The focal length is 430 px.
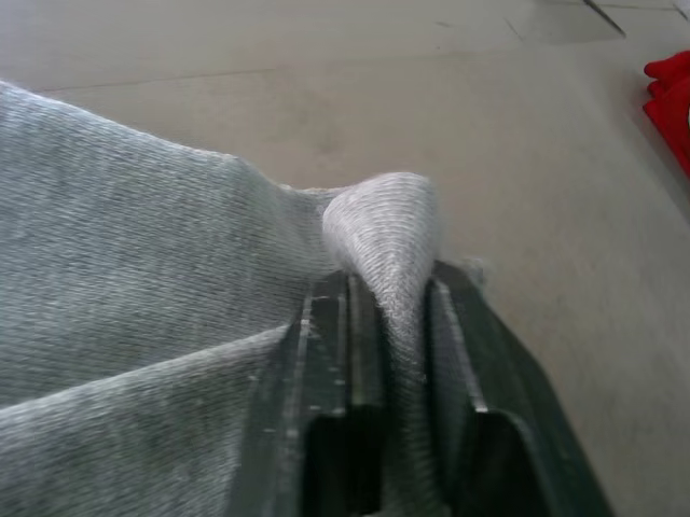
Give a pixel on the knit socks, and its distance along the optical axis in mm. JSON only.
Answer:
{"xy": [140, 279], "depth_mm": 83}

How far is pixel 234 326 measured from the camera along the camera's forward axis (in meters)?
0.085

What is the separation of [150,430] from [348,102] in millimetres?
122

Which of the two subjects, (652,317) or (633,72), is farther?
(633,72)

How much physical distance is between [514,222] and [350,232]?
0.294ft

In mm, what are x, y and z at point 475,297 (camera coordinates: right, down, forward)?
(22, 7, 73)

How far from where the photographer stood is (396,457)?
0.065m

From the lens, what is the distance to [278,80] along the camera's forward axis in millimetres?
141

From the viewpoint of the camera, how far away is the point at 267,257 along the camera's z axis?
0.094m

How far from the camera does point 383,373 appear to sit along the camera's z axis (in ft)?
0.213

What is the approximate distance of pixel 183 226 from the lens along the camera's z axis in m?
0.090

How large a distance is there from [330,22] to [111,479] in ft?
0.548

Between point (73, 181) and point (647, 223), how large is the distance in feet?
0.742

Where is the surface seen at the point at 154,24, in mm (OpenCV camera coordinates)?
(-59, -72, 130)

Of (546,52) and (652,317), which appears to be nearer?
(652,317)

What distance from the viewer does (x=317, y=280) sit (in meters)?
0.092

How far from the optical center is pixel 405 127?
0.157m

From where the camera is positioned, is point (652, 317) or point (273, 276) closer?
point (273, 276)
